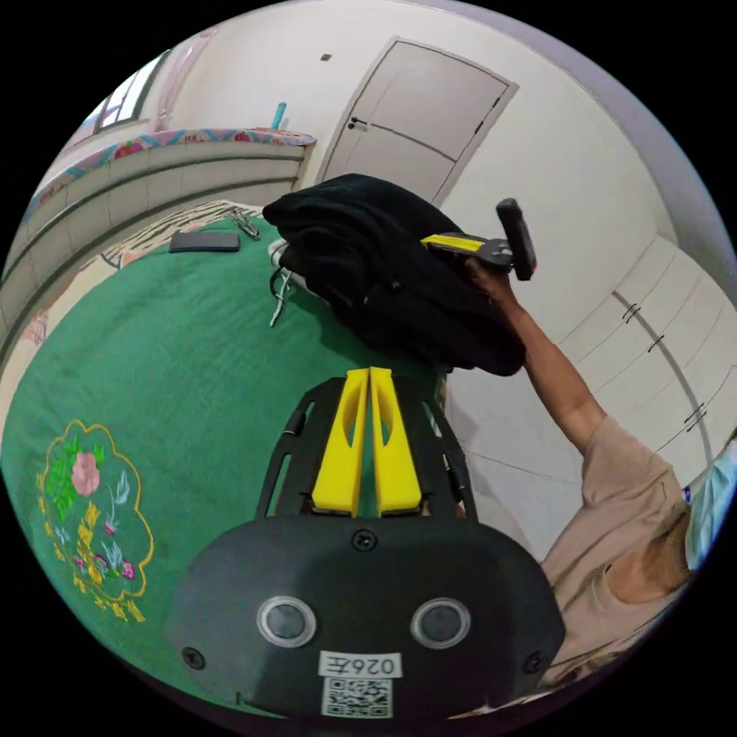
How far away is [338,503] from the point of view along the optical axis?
0.062 meters

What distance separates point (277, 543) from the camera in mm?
44

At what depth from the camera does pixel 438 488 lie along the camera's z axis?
0.216ft

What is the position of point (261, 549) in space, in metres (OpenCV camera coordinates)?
(-0.029, 0.046, 0.041)

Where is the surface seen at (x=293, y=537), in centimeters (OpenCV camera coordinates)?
(-2.1, 4.3, 4.6)

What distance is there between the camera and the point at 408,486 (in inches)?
2.67

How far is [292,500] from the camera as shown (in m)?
0.062

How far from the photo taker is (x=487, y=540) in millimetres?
44

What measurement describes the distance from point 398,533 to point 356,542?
0.037 ft

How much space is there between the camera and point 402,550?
1.74 inches

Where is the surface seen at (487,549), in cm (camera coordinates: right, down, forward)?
(3.2, 4.7, 4.2)

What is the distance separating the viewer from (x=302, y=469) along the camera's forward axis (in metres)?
0.071

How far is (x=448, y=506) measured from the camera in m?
0.061
